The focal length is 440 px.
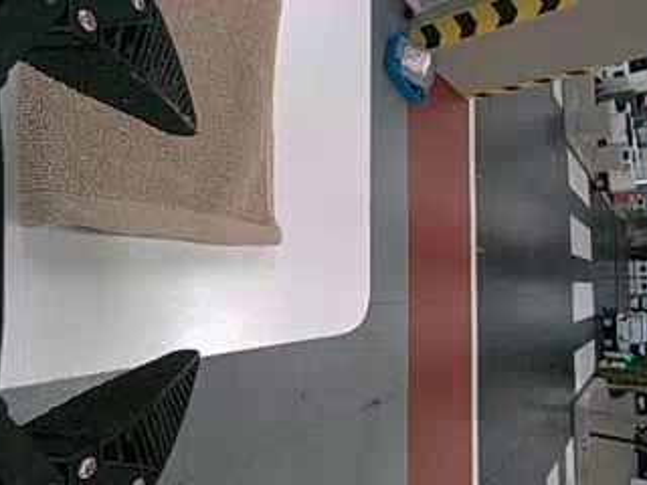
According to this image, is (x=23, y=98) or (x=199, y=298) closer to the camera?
(x=23, y=98)

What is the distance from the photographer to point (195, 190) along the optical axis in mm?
291

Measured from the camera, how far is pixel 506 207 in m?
3.482

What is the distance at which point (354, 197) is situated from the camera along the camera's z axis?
0.430 meters

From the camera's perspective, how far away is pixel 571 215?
5925mm

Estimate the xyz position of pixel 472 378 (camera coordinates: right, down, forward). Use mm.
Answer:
(955, 877, 2731)

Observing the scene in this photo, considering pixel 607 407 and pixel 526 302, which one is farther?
pixel 607 407

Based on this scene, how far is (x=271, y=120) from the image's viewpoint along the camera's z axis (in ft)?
1.090

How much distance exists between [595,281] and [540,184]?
4141 millimetres

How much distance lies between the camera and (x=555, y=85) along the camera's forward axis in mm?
5384

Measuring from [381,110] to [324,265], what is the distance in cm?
173.8

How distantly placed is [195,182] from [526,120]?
454.2 centimetres

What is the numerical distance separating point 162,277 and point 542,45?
2433 millimetres

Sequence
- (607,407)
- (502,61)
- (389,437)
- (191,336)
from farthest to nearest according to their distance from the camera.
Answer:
1. (607,407)
2. (502,61)
3. (389,437)
4. (191,336)

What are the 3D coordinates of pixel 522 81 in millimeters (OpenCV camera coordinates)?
(1194, -966, 2507)

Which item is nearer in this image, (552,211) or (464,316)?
(464,316)

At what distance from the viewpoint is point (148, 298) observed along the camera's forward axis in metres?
0.271

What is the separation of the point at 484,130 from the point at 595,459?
5609mm

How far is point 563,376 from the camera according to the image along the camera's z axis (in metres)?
4.986

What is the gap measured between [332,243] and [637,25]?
91.57 inches

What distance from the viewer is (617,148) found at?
7107 mm

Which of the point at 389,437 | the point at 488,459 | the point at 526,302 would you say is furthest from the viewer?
the point at 526,302

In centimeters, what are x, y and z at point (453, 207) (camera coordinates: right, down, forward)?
(80.0, -21.7, 261.8)
